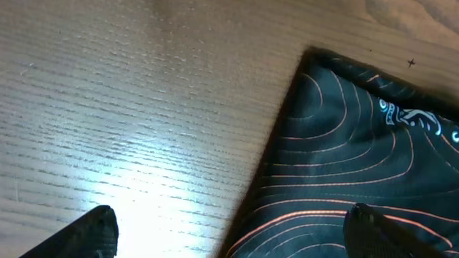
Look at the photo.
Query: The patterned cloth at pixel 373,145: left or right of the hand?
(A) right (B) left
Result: (A)
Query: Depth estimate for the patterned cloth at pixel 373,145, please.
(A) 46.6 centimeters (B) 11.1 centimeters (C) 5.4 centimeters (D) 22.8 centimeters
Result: (D)
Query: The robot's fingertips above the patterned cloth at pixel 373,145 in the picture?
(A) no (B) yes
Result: (A)
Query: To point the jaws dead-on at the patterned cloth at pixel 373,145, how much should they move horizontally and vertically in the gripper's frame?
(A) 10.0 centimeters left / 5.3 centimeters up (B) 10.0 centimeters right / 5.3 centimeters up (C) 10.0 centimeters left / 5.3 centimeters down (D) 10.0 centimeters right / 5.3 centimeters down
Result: (D)
